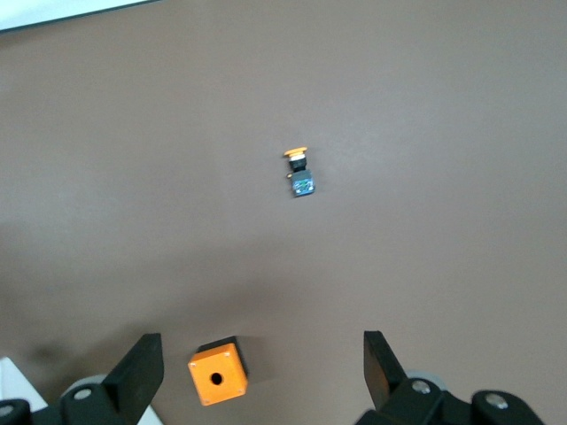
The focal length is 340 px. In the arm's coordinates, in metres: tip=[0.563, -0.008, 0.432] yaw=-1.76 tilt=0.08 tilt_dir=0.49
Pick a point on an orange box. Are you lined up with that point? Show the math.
Orange box: at (217, 369)
Going straight down, the gripper lands at: (290, 235)
Gap right in the picture ~ -0.118 m
Gap up in the picture ~ -0.212 m
Picture right, in the arm's axes = (cos(yaw), sin(yaw)) = (cos(-1.76), sin(-1.76)) = (-0.188, -0.982)
Picture up, in the arm's axes = (-sin(yaw), cos(yaw)) = (0.982, -0.188)
Move = gap right * picture right + gap up * picture up = -0.118 * (-0.188, -0.982) + (-0.212) * (0.982, -0.188) = (-0.186, 0.156) m
Goal = tip + move = (0.563, -0.008) + (-0.186, 0.156) = (0.377, 0.148) m
Distance to move = sqrt((-0.186)**2 + 0.156**2) = 0.243 m
Lined up (within 0.02 m)? 0.243 >= 0.02, so no
